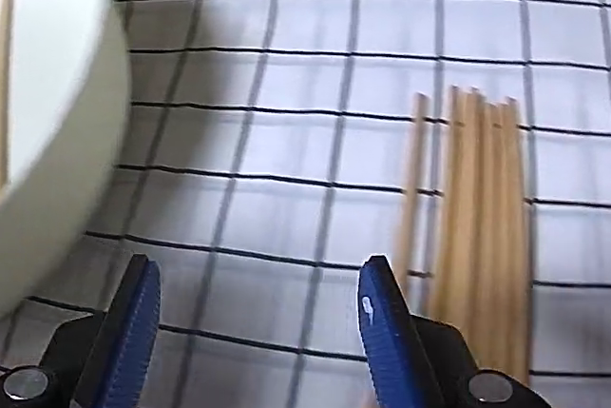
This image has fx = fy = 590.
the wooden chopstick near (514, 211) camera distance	24 centimetres
